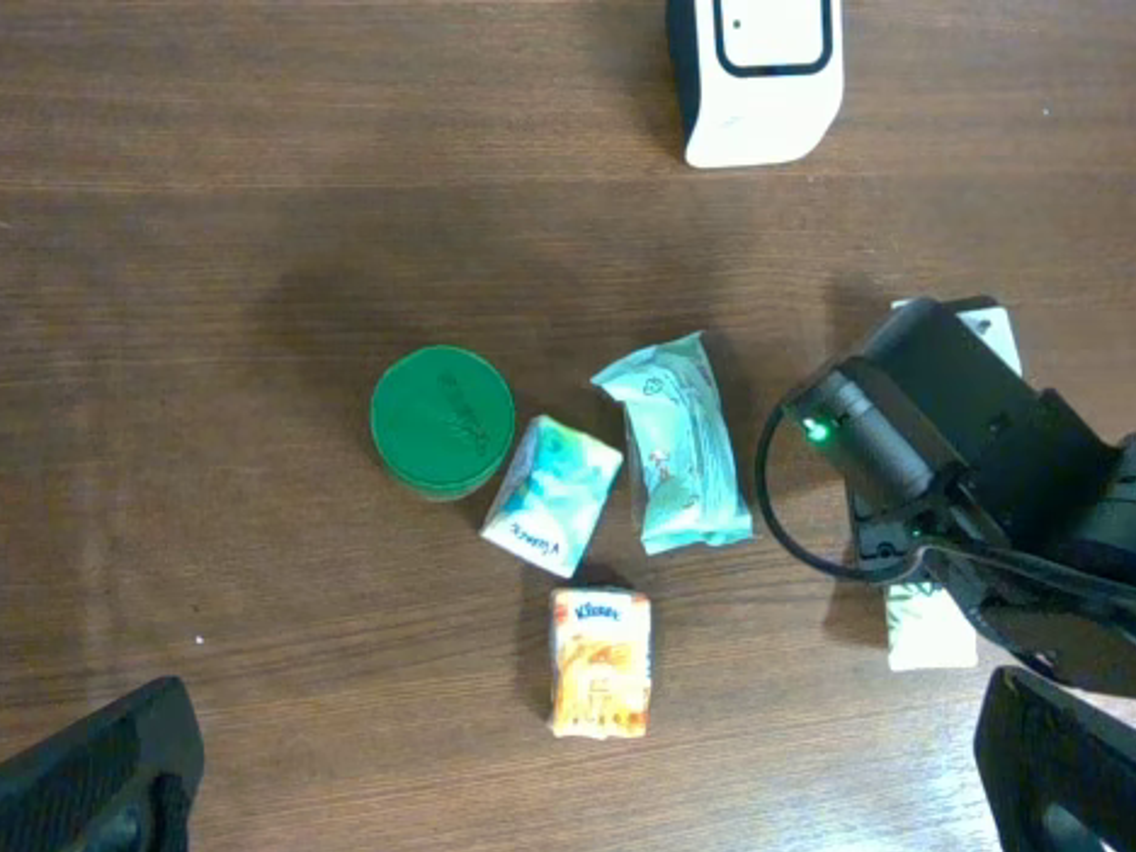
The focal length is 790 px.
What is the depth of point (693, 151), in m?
0.481
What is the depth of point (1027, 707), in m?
0.086
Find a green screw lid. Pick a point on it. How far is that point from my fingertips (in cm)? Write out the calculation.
Where the fingertips would meet: at (588, 718), depth ~ 9.5 cm
Green screw lid: at (442, 411), depth ~ 36.2 cm
Forward = object depth - fingertip depth = 36.2 - 9.5 = 26.7 cm
Right of the fingertips ~ -6.9 cm
Down from the fingertips ~ -4.6 cm
Straight-line distance = sqrt(forward**2 + right**2 + down**2) = sqrt(26.7**2 + (-6.9)**2 + (-4.6)**2) = 28.0 cm
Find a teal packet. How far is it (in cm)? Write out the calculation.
Pixel: (659, 379)
Edges: (644, 351), (704, 543)
Span in the image = sqrt((704 - 644)**2 + (543 - 351)**2) = 201 px
Real span ~ 11.0 cm
Distance = focal length * real span / span in the image = 790 * 11.0 / 201 = 43.2 cm
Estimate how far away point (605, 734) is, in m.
0.412
